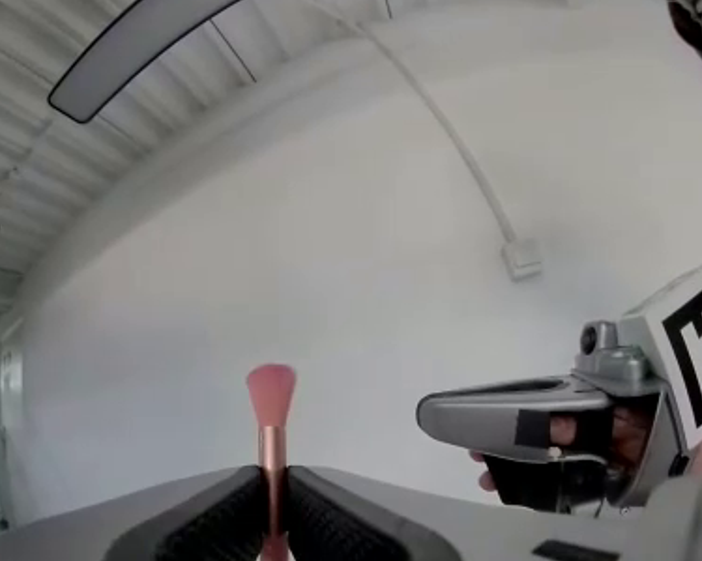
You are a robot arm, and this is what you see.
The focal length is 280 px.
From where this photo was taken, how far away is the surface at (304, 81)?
110.5 centimeters
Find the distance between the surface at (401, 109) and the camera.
93.7 centimeters
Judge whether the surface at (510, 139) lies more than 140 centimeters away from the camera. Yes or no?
no
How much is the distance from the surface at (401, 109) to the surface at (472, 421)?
103.3 centimeters
